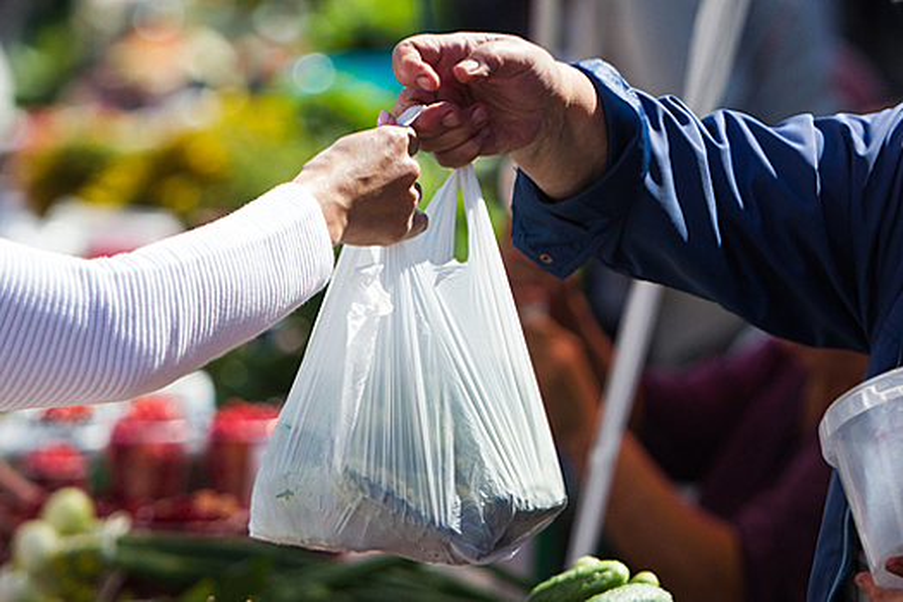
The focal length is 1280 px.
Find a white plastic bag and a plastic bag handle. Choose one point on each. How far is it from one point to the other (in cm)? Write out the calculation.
White plastic bag: at (413, 408), depth ≈ 87.8 cm
Plastic bag handle: at (449, 219), depth ≈ 95.4 cm
Difference across the image ≈ 13.6 cm
Depth difference = 95.4 − 87.8 = 7.6 cm
Distance = √(difference across the image² + depth difference²) = √(13.6² + 7.6²) = 15.6 cm
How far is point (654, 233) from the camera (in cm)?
97.1
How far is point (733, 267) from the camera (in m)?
0.983
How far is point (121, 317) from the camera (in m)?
0.763
